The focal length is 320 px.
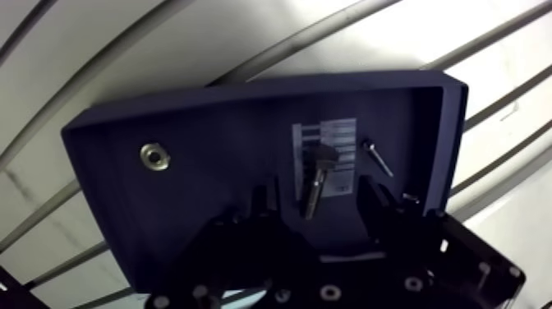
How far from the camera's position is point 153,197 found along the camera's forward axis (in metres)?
0.186

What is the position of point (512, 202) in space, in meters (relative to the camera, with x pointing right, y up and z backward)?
(0.214, -0.039, -0.207)

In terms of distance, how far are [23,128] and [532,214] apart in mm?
428

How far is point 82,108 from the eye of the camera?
16.1cm

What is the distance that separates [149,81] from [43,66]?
7.1 cm

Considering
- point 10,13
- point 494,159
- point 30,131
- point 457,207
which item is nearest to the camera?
point 10,13

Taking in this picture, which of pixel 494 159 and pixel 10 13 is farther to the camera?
pixel 494 159

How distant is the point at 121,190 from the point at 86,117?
0.184 ft

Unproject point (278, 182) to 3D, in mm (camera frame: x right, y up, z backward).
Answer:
(8, -14, -178)

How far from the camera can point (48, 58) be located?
144mm

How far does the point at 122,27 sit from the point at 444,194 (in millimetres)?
206

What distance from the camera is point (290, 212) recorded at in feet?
0.641

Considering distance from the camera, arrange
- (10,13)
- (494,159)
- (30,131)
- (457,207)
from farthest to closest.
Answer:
(457,207)
(494,159)
(30,131)
(10,13)

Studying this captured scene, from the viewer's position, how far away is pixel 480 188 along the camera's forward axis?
208 millimetres

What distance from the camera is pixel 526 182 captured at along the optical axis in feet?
0.654

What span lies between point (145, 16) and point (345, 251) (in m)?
0.196

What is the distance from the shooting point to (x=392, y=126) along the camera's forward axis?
17.1cm

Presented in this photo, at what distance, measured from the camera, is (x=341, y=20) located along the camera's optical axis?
0.153 meters

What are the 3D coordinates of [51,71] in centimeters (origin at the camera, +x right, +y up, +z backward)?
(-12.4, 5.0, -14.8)

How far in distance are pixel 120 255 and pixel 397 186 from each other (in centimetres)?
18.1

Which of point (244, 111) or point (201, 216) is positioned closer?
point (244, 111)

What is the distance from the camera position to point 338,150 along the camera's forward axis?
17.6 cm

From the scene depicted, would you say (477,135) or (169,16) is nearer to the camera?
(169,16)
